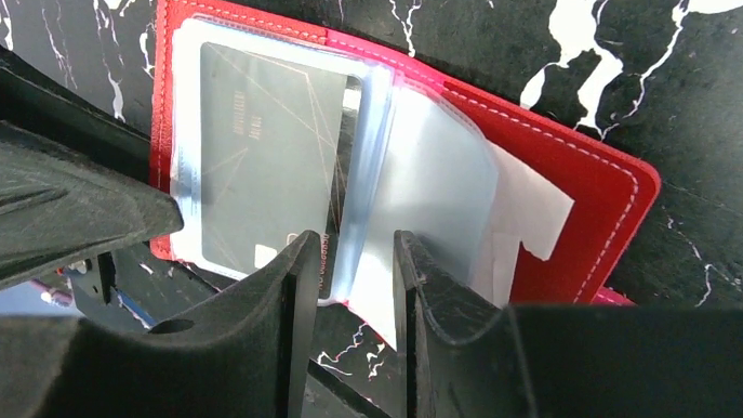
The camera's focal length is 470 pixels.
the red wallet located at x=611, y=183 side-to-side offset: right: 7 centimeters
